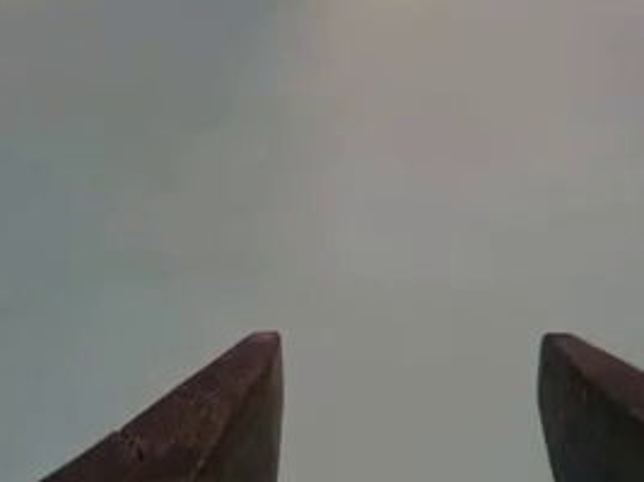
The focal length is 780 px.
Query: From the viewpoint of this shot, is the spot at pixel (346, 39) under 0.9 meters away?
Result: Yes.
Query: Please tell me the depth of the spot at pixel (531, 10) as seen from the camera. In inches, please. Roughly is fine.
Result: 16 inches from the camera.
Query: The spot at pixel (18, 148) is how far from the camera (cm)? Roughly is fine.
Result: The spot at pixel (18, 148) sits about 31 centimeters away.
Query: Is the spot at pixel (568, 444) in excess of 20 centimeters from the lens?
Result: No.
